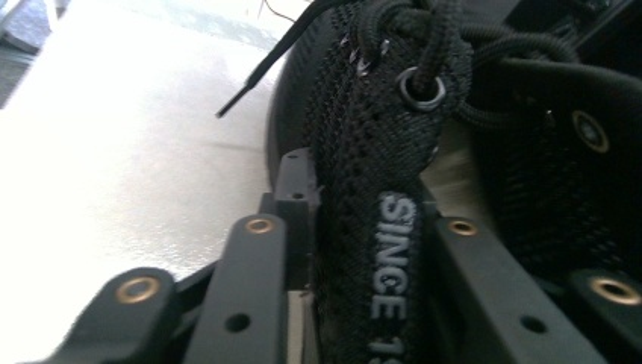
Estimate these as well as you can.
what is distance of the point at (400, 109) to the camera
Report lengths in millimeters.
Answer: 72 millimeters
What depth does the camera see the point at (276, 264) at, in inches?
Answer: 2.4 inches
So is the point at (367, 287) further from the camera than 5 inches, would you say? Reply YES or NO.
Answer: NO
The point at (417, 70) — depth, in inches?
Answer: 2.8 inches
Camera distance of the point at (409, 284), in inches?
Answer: 2.7 inches
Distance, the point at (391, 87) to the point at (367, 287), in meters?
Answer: 0.044 meters
